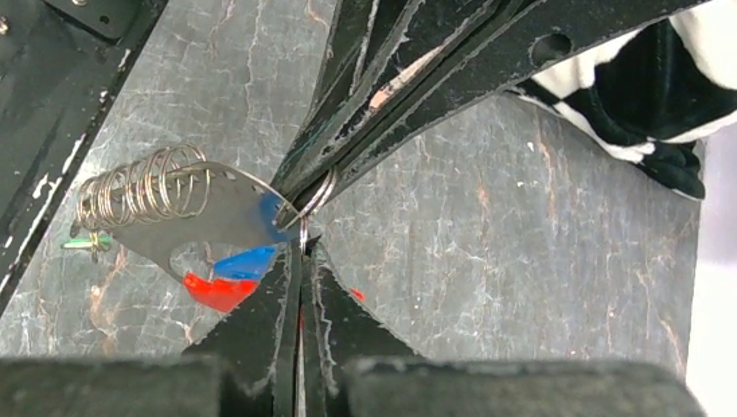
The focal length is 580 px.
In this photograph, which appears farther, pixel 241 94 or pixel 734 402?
pixel 734 402

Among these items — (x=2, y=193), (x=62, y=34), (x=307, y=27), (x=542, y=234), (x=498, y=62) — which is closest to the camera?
(x=498, y=62)

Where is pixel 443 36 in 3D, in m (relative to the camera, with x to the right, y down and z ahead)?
(0.017, -0.040, 0.135)

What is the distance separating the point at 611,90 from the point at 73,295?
49.4 cm

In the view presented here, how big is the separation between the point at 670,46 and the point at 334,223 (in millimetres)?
326

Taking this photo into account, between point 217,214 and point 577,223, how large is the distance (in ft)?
1.791

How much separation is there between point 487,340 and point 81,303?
353 millimetres

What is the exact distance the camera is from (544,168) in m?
0.627

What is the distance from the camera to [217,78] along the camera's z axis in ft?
1.385

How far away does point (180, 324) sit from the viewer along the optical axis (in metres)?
0.382

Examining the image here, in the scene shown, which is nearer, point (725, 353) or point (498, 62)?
point (498, 62)

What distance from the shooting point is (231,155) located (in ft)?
1.377

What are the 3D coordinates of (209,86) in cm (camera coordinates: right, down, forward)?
(-11.8, -9.0, 41.7)

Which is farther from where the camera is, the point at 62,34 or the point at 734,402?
the point at 734,402

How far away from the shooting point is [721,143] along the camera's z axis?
2.788 ft

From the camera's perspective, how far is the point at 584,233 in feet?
2.136

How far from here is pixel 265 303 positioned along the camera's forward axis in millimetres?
99

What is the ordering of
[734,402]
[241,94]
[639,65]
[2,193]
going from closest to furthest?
[2,193], [241,94], [639,65], [734,402]

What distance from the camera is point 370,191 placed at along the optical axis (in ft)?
1.612

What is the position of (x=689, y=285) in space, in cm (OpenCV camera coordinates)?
(39.0, 9.4, 75.7)

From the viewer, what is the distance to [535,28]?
0.132 meters

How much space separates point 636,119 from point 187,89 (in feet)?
1.429

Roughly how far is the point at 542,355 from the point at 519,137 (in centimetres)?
21.7
